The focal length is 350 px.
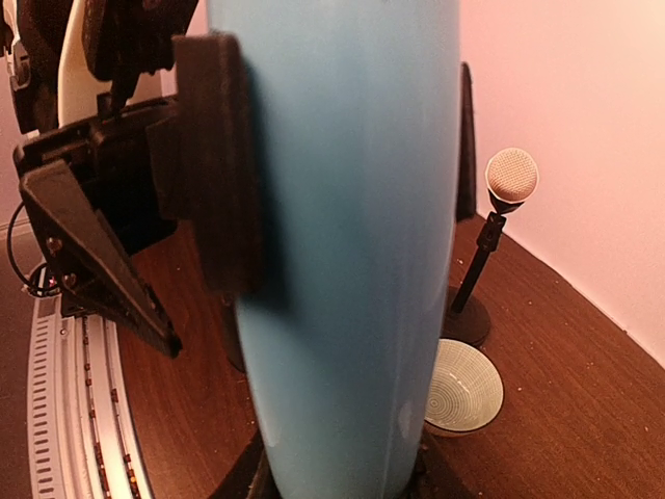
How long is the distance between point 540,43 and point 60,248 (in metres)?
0.758

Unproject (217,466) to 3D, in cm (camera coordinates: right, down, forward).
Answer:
(-11.1, 20.3, 27.0)

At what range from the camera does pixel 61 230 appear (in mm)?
91

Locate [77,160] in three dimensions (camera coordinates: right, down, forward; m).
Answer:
(-0.106, -0.035, 0.113)

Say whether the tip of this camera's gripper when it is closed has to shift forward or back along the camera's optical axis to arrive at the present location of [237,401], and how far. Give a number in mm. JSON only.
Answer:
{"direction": "forward", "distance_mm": 238}

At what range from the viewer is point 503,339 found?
0.439 metres

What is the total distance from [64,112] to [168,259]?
0.388 metres

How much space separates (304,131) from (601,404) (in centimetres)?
52.5

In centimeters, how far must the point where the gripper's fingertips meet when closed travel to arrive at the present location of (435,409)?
28.5

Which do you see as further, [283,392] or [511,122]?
[511,122]

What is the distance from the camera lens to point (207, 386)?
1.113ft

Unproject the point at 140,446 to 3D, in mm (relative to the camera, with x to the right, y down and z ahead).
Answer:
(-191, 193, 267)

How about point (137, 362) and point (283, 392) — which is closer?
point (283, 392)

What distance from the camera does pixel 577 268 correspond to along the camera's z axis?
0.569m

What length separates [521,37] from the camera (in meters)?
0.555

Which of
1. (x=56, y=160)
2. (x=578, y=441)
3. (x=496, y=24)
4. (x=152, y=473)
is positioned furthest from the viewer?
(x=496, y=24)

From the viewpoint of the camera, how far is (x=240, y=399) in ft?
1.093

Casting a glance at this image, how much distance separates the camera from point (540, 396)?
0.364 m

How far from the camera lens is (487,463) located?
0.966 ft

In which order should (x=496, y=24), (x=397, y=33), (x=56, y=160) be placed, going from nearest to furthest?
1. (x=397, y=33)
2. (x=56, y=160)
3. (x=496, y=24)

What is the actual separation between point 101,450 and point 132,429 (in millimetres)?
42

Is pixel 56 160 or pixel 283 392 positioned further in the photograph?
pixel 56 160

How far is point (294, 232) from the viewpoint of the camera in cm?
4.1

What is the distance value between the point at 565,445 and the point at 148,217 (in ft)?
1.510

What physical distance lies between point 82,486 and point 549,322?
0.631 metres

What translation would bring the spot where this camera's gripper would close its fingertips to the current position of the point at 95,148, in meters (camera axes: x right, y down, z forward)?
(-0.098, -0.094, 0.021)

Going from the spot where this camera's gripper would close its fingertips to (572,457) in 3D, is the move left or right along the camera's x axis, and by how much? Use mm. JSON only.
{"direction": "right", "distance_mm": 268}
